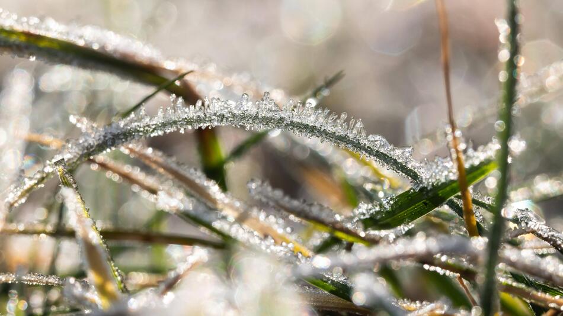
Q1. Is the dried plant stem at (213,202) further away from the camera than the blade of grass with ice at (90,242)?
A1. yep

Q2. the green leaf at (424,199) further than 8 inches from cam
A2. nope

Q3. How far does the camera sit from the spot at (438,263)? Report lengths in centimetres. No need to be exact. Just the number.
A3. 11

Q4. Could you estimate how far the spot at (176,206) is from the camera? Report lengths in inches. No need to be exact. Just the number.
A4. 5

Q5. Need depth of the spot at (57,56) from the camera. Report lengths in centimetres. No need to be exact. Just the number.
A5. 13

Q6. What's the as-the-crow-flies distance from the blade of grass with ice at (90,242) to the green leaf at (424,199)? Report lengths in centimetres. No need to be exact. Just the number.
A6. 5

